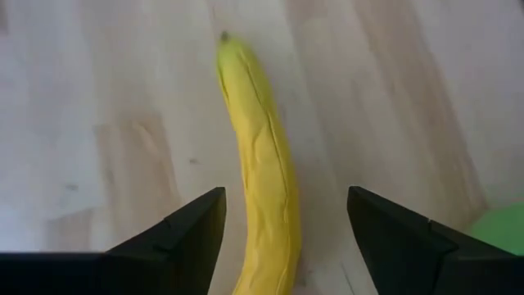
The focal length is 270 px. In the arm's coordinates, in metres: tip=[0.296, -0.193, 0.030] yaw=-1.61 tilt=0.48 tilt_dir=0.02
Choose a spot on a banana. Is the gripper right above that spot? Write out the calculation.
Banana: pixel (260, 175)
Where the gripper would land: (287, 194)
Offset right in the picture ≈ -0.012 m
Offset up in the picture ≈ 0.009 m
Picture right, in the arm's axes = (cos(yaw), sin(yaw)) = (cos(-1.61), sin(-1.61)) = (-0.039, -0.999)
Picture up, in the arm's axes = (-sin(yaw), cos(yaw)) = (0.999, -0.039)
Move = offset right · picture right + offset up · picture up = -0.012 · (-0.039, -0.999) + 0.009 · (0.999, -0.039) = (0.009, 0.012) m
Target = tip + move = (0.296, -0.193) + (0.009, 0.012) = (0.305, -0.181) m
Length of the move = √(0.009² + 0.012²) = 0.015 m
Lined up (within 0.02 m)? 0.015 < 0.02, so yes
